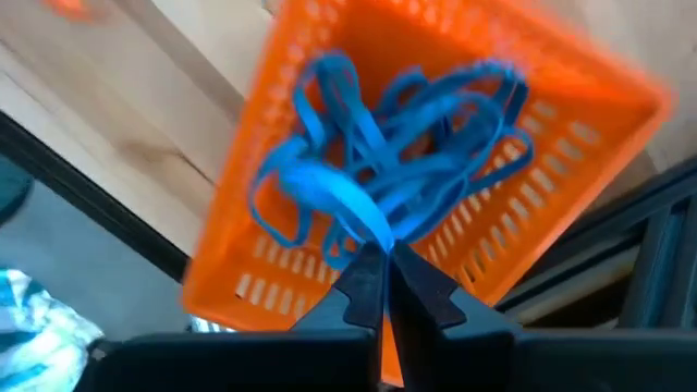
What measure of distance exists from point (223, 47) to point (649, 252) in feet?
0.675

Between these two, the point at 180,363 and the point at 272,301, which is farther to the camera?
the point at 272,301

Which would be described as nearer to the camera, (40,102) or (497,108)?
(497,108)

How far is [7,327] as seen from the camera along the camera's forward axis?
49.89 inches

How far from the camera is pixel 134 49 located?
0.496ft

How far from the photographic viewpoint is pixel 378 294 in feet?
0.229

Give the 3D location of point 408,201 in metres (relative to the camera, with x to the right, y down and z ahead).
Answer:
(0.022, 0.002, 0.146)

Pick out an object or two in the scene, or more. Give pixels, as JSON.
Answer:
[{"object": "small orange plastic mesh basket", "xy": [566, 163]}]

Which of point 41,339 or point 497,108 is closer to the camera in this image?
point 497,108

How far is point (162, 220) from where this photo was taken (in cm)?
19.3

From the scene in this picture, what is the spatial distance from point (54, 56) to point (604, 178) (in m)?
0.222

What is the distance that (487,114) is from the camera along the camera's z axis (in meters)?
0.139

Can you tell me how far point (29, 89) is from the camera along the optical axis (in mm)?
161

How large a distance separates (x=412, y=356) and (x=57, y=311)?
1.785 metres

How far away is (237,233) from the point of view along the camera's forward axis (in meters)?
0.160

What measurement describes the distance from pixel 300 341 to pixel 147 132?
0.171 meters

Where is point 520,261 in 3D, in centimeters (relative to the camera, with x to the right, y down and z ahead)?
(6.1, 2.4, 13.0)

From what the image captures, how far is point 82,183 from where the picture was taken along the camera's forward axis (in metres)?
0.183
